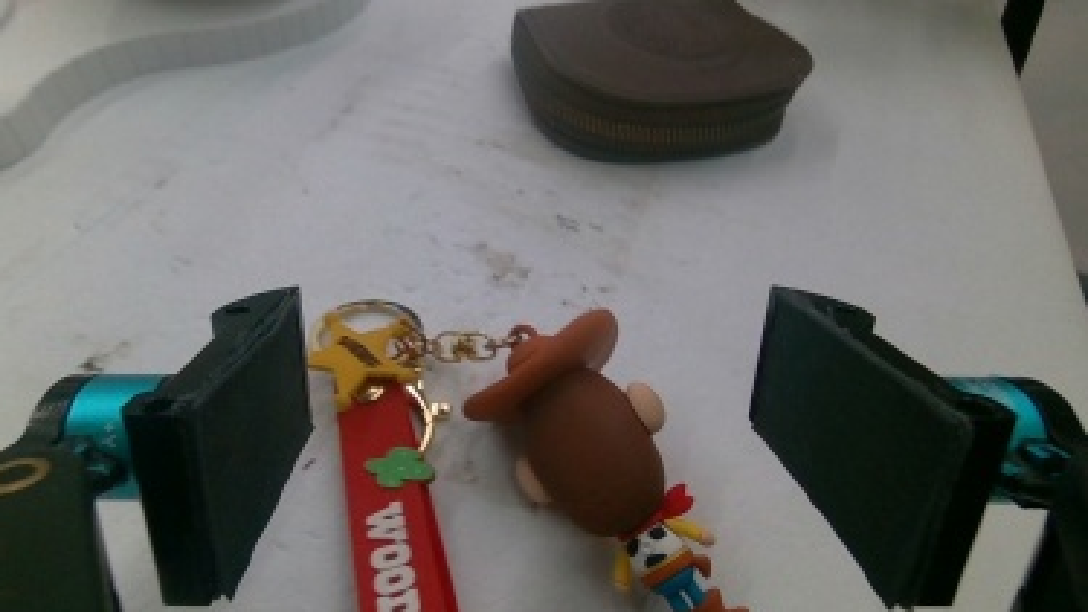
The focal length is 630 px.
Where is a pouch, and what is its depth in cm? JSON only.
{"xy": [660, 68], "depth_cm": 22.4}
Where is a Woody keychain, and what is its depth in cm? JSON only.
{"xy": [596, 456], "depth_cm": 12.7}
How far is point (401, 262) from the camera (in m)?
0.192
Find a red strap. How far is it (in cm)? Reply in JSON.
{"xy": [398, 549], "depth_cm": 12.6}
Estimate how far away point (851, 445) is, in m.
0.081
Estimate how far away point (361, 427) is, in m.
0.145
